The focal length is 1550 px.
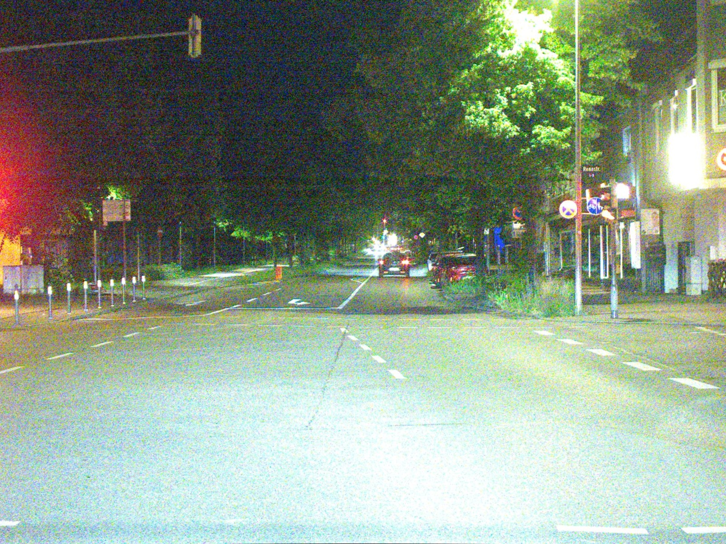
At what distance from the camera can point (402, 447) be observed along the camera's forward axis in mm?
12078

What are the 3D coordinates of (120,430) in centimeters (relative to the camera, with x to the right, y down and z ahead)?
(-204, 133, 1303)

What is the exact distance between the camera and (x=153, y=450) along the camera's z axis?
11.7 meters

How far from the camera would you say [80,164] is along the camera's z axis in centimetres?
5781

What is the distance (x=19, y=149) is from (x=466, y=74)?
22.5 m

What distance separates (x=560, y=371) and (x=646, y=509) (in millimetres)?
11353

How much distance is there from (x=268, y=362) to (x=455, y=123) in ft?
66.9

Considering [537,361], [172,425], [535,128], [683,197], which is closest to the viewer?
[172,425]

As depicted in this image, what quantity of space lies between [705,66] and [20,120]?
87.3ft

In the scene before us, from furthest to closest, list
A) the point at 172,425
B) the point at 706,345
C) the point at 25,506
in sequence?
the point at 706,345 → the point at 172,425 → the point at 25,506

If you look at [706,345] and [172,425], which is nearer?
[172,425]

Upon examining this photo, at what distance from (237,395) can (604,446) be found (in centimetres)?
517

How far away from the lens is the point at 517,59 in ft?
126

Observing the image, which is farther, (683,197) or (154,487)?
(683,197)

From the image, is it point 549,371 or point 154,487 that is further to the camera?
point 549,371

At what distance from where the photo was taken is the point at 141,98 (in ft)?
200

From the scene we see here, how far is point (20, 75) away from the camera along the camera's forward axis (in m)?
60.2

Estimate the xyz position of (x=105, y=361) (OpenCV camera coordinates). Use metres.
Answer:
(-3.48, 1.21, 20.97)

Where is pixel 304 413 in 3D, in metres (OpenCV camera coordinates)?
(-0.55, 1.31, 14.50)

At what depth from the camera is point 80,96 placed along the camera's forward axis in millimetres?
57422

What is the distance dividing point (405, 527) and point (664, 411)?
7.09 m

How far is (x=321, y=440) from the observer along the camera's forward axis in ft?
40.9

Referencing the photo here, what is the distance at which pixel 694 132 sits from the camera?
4547cm
